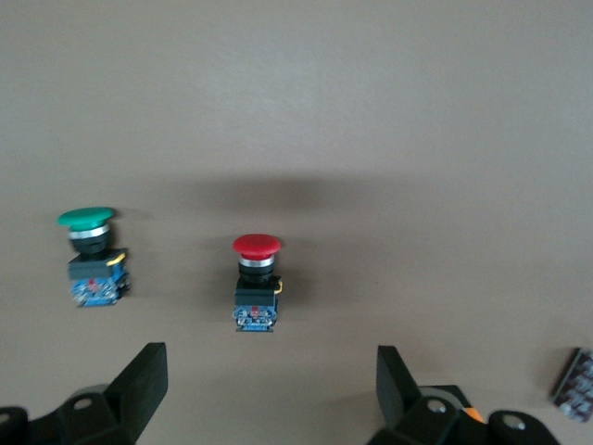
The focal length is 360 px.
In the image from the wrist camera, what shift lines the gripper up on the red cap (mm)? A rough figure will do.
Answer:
left 24 millimeters / up 27 millimeters
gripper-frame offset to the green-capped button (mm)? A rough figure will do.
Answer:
left 150 millimeters / up 51 millimeters / forward 120 millimeters
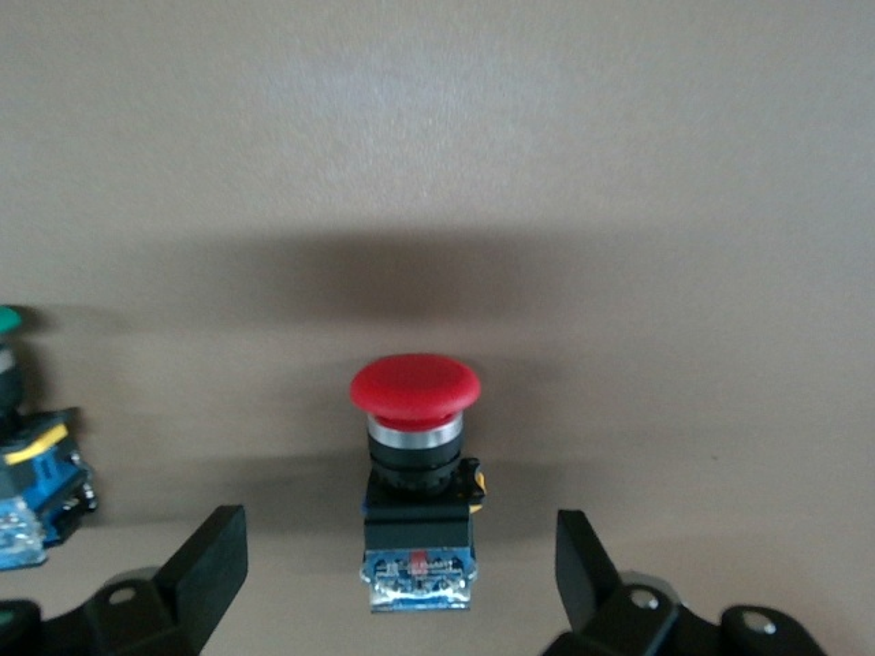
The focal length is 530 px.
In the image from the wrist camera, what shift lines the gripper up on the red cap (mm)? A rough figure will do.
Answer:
right 3 millimeters / up 42 millimeters
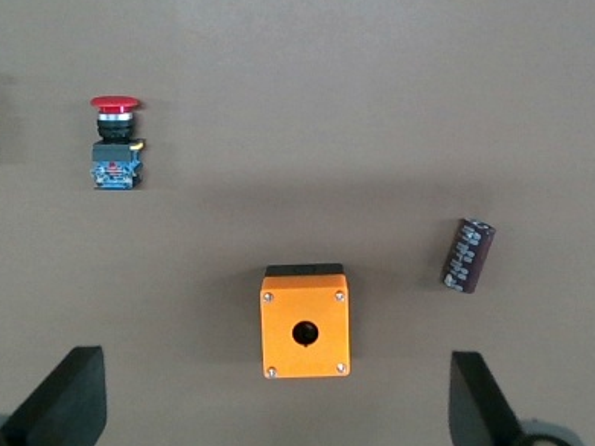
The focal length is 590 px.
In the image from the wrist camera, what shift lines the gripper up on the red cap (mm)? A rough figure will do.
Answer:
left 162 millimeters / up 61 millimeters
